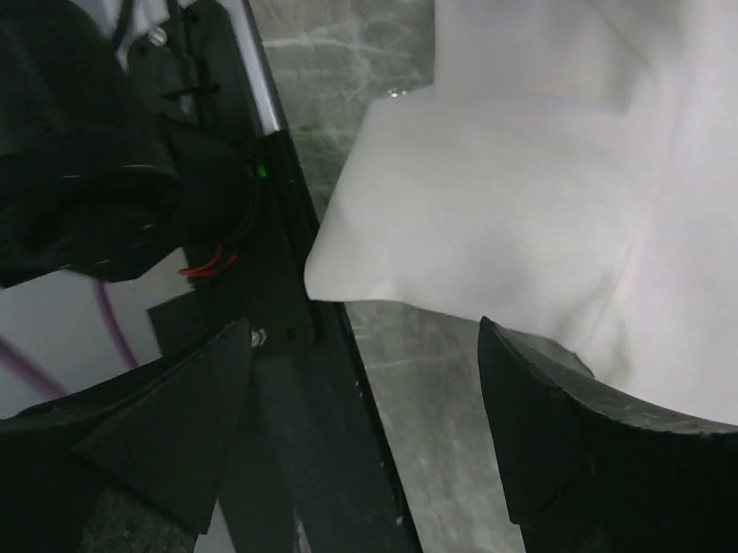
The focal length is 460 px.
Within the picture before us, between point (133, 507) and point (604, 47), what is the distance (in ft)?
0.75

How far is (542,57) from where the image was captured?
201 mm

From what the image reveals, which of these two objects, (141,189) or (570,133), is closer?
(141,189)

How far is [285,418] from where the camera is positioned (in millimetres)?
266

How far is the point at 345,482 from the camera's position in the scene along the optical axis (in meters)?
0.26

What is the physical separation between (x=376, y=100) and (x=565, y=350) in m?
0.15

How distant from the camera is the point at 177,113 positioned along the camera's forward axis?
0.849ft

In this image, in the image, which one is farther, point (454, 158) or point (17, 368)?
point (17, 368)

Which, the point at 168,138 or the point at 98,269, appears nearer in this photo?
the point at 98,269

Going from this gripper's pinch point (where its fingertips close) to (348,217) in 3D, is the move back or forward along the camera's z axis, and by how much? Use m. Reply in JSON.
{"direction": "forward", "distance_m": 0.084}

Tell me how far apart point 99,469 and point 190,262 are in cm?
21.5

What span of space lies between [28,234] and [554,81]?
20.8 centimetres

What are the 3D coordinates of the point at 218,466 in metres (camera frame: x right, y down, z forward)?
(-0.042, 0.051, 0.118)

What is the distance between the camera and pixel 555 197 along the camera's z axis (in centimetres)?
20.7

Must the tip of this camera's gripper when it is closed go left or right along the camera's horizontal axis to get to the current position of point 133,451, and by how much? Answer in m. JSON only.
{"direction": "left", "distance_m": 0.037}

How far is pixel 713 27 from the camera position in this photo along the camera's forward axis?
7.03 inches

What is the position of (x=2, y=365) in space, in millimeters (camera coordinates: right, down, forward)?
(-282, 69, 337)

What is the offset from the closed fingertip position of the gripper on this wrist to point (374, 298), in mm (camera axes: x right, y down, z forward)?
(3, -5, 91)

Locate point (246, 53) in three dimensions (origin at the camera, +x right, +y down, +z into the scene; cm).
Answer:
(-7.3, -12.2, 24.7)

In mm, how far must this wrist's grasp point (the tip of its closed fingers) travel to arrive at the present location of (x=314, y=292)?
98

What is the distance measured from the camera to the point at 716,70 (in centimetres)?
18.0

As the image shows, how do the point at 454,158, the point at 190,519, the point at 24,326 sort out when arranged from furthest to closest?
the point at 24,326, the point at 454,158, the point at 190,519

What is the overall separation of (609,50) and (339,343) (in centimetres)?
19.0

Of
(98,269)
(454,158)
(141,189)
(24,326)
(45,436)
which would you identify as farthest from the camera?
(24,326)

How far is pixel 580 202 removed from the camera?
0.667ft

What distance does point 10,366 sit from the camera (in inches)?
13.20

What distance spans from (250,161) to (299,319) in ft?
0.29
